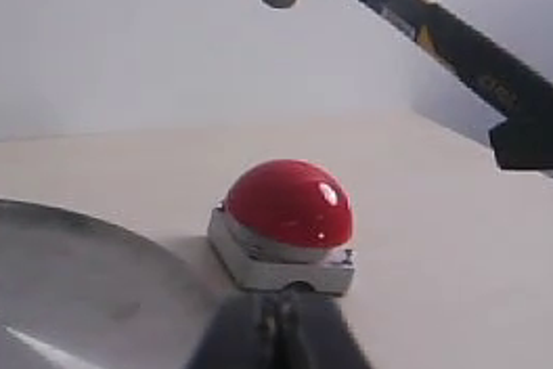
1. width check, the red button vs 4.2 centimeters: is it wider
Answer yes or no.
yes
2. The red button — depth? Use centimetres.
69.1 centimeters
